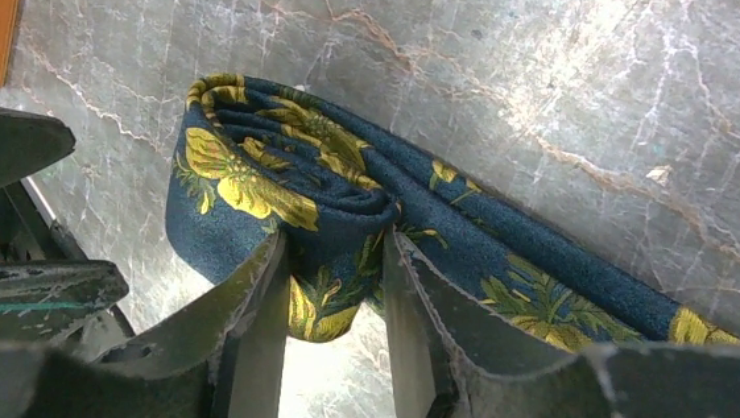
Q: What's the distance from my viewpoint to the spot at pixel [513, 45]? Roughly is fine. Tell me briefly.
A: Roughly 14 centimetres from the viewpoint.
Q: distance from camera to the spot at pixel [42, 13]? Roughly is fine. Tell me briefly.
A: Somewhere near 27 centimetres.
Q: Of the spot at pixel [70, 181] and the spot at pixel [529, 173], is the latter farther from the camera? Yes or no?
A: No
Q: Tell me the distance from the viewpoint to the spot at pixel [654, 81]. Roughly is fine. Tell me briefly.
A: Estimated at 12 centimetres.
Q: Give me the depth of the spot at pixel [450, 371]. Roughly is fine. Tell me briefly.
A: Approximately 7 centimetres.
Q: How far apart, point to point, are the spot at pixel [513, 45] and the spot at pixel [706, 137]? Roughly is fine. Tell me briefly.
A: Estimated: 5 centimetres.
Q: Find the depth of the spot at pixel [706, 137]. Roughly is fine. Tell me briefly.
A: 12 centimetres.
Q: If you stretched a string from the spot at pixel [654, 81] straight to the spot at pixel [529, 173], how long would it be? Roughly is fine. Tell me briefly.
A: About 3 centimetres apart.
